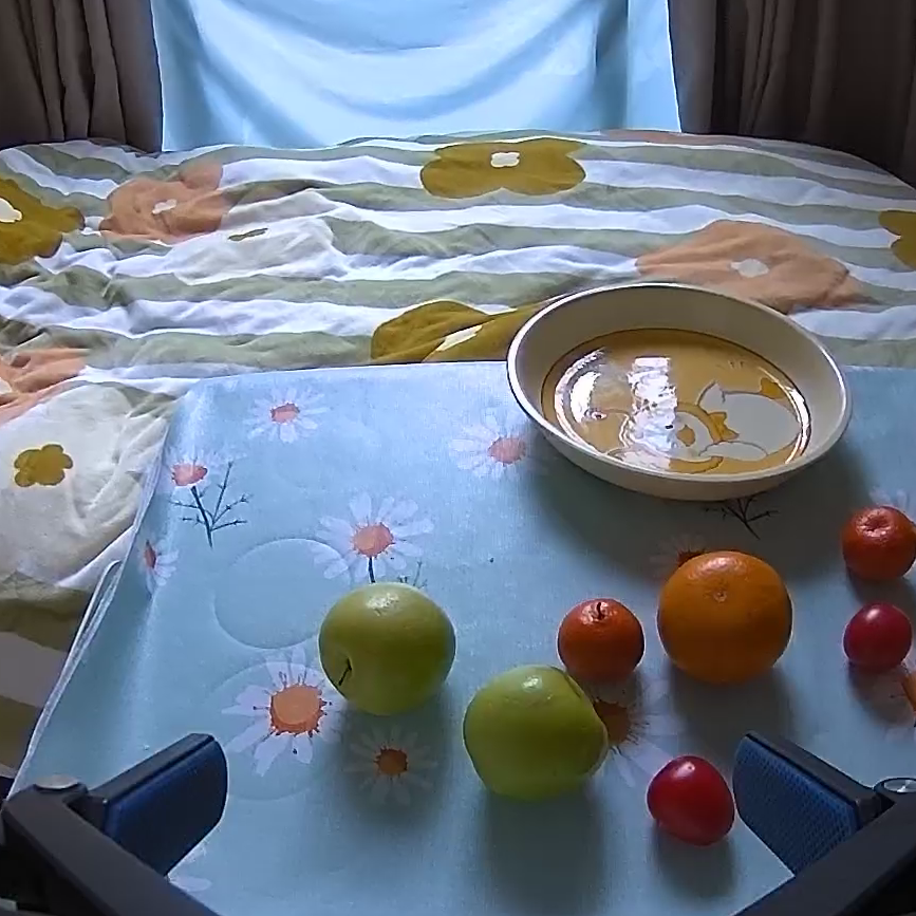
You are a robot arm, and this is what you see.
The width across the green apple near (535,736) works out to 4.9 cm.
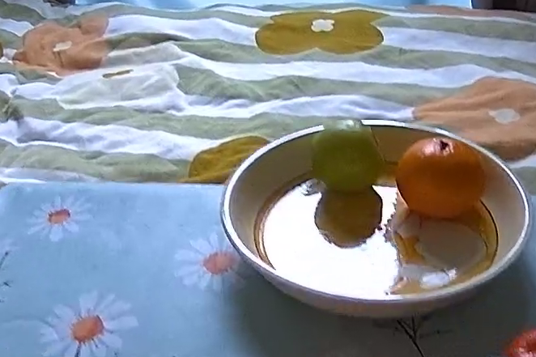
The width across the green fruit near (344,154) works out to 4.8 cm.
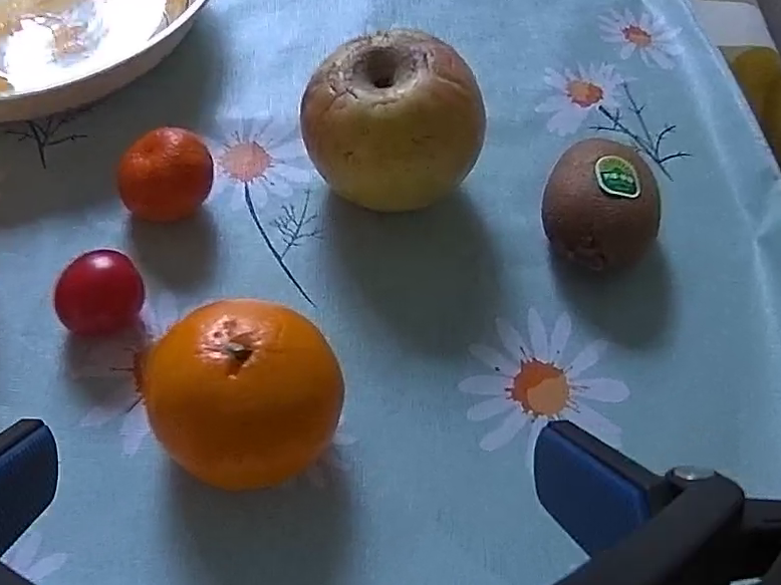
The width across the small orange near (243,377) works out to 5.9 cm.
